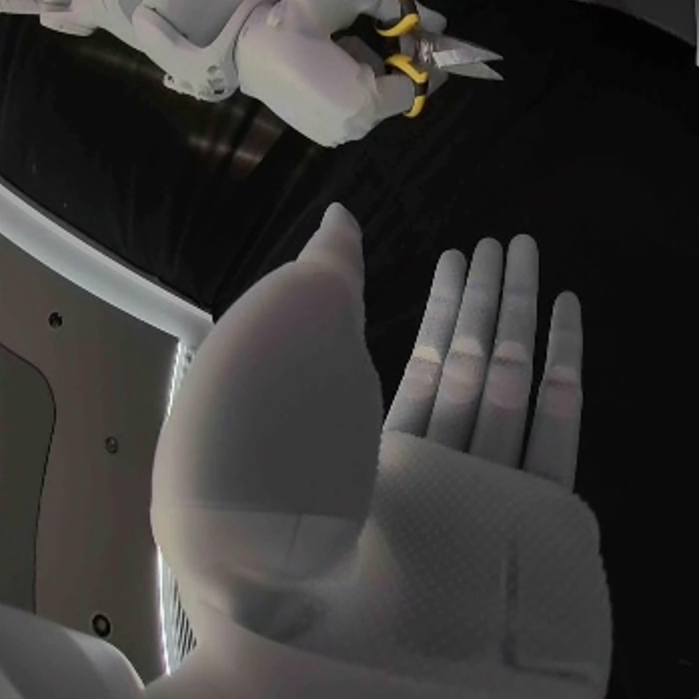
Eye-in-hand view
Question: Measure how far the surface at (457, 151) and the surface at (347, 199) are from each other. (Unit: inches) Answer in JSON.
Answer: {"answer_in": 16.6}

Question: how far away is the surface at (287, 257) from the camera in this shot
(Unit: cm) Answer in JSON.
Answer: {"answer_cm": 113.8}

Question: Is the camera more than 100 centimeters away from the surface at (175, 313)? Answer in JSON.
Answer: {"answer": true}

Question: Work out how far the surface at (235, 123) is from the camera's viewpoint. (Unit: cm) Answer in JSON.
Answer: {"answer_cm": 97.2}

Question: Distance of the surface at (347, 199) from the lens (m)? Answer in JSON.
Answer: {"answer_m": 0.890}

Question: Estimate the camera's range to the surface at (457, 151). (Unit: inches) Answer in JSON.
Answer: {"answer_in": 23.0}

